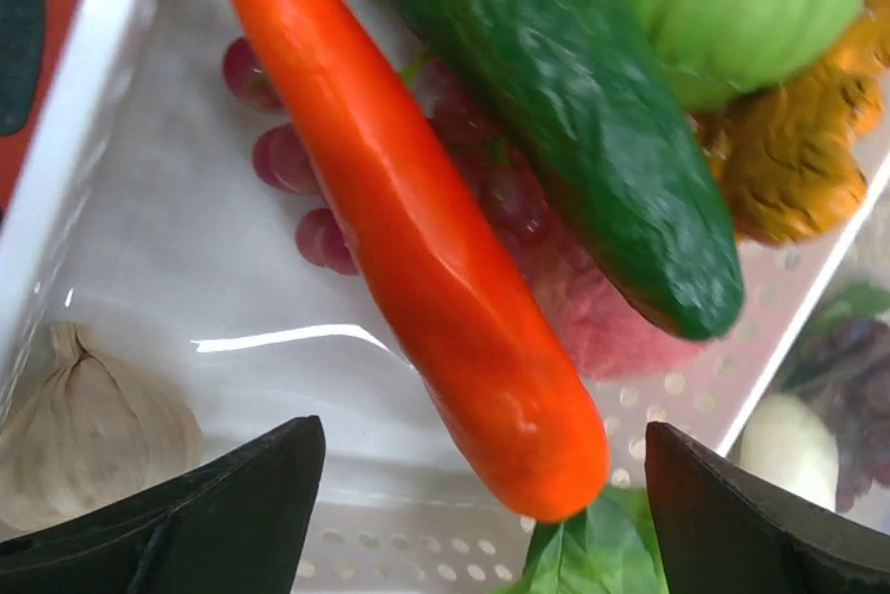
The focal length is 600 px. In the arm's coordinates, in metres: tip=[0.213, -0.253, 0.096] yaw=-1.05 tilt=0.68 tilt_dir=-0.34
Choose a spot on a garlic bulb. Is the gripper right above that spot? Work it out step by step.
Garlic bulb: pixel (84, 428)
Spot straight below the gripper: (460, 411)
Offset right in the picture: about -0.086 m
Offset up in the picture: about -0.003 m
Picture right, in the arm's axes = (cos(yaw), sin(yaw)) = (cos(-1.05), sin(-1.05)) = (0.498, -0.867)
Picture up, in the arm's axes = (-sin(yaw), cos(yaw)) = (0.867, 0.498)
Move = offset right * picture right + offset up * picture up = -0.086 * (0.498, -0.867) + (-0.003) * (0.867, 0.498) = (-0.045, 0.073) m
Target = tip + move = (0.213, -0.253) + (-0.045, 0.073) = (0.168, -0.180) m
Length of the move = sqrt((-0.045)^2 + 0.073^2) = 0.086 m
Lined up (within 0.02 m)? 0.086 >= 0.02, so no
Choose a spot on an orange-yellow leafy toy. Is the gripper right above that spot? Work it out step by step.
Orange-yellow leafy toy: pixel (788, 152)
Spot straight below the gripper: (460, 411)
Offset right in the picture: about 0.082 m
Offset up in the picture: about 0.064 m
Picture right, in the arm's axes = (cos(yaw), sin(yaw)) = (cos(-1.05), sin(-1.05)) = (0.498, -0.867)
Picture up, in the arm's axes = (-sin(yaw), cos(yaw)) = (0.867, 0.498)
Move = offset right * picture right + offset up * picture up = 0.082 * (0.498, -0.867) + 0.064 * (0.867, 0.498) = (0.096, -0.039) m
Target = tip + move = (0.213, -0.253) + (0.096, -0.039) = (0.309, -0.292) m
Length of the move = sqrt(0.096^2 + (-0.039)^2) = 0.104 m
Lined up (within 0.02 m)? 0.104 >= 0.02, so no
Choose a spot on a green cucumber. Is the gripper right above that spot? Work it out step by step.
Green cucumber: pixel (582, 152)
Spot straight below the gripper: (460, 411)
Offset right in the picture: about 0.020 m
Offset up in the picture: about 0.067 m
Picture right, in the arm's axes = (cos(yaw), sin(yaw)) = (cos(-1.05), sin(-1.05)) = (0.498, -0.867)
Picture up, in the arm's axes = (-sin(yaw), cos(yaw)) = (0.867, 0.498)
Move = offset right * picture right + offset up * picture up = 0.020 * (0.498, -0.867) + 0.067 * (0.867, 0.498) = (0.068, 0.016) m
Target = tip + move = (0.213, -0.253) + (0.068, 0.016) = (0.281, -0.237) m
Length of the move = sqrt(0.068^2 + 0.016^2) = 0.070 m
Lined up (within 0.02 m)? 0.070 >= 0.02, so no
